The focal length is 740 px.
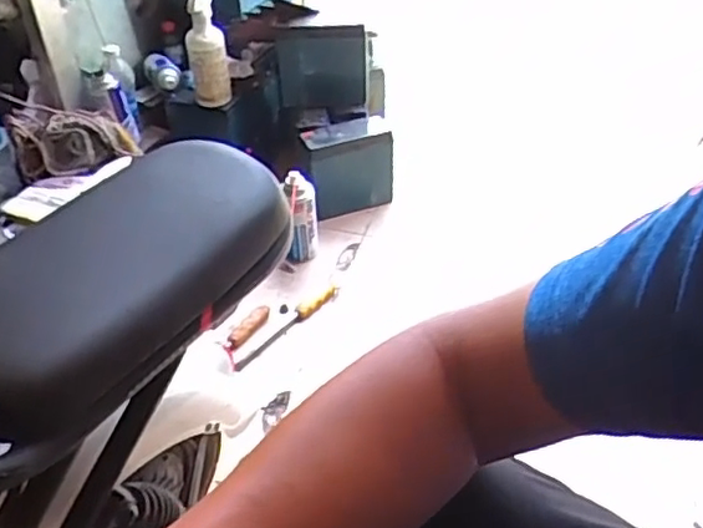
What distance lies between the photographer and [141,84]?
1.465 metres

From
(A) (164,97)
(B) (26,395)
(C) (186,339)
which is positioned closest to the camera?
(B) (26,395)

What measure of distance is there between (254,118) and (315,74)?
147mm

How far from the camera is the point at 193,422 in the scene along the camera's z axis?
77.1cm

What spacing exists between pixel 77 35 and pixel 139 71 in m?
0.145

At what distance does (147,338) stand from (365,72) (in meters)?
0.991

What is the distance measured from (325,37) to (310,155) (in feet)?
0.698

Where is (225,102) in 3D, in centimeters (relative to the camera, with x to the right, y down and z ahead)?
(-24.5, -31.5, 144.7)

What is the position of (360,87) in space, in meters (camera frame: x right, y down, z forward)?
(0.017, -0.340, 1.431)

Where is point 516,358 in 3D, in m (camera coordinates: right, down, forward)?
(0.089, 0.050, 0.396)

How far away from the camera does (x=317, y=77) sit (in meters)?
1.409

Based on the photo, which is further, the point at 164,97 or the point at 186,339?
the point at 164,97

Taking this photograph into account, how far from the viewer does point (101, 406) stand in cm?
53.7

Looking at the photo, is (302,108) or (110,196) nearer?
(110,196)

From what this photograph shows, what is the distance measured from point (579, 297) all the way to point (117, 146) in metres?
1.168

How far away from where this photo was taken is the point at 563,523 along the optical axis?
51.9 centimetres

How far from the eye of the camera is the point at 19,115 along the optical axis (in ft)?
4.160

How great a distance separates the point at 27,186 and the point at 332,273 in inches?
21.38

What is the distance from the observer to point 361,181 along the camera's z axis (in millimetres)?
1436

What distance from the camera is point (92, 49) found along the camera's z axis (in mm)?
1384

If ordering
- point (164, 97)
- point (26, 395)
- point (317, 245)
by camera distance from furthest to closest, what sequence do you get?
point (164, 97) → point (317, 245) → point (26, 395)

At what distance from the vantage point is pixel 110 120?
1.344 meters

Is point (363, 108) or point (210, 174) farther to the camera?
point (363, 108)
